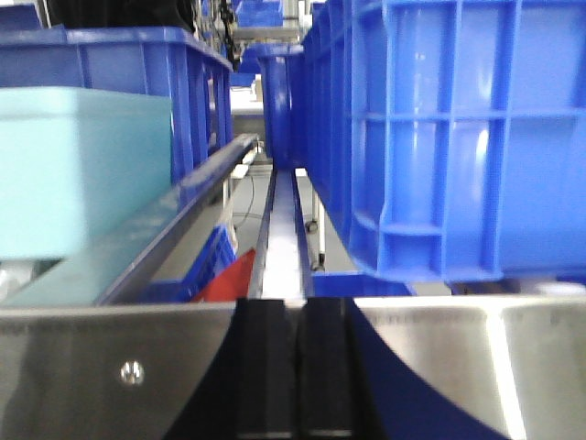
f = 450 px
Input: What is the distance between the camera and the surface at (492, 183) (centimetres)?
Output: Roughly 22.0cm from the viewpoint.
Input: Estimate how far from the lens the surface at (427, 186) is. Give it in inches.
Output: It's 8.8in away.
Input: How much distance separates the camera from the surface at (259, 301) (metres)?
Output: About 0.106m.
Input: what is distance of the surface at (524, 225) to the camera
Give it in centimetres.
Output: Roughly 23.0cm.
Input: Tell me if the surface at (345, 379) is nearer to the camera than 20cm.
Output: yep
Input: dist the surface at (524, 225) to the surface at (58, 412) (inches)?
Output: About 8.7in.
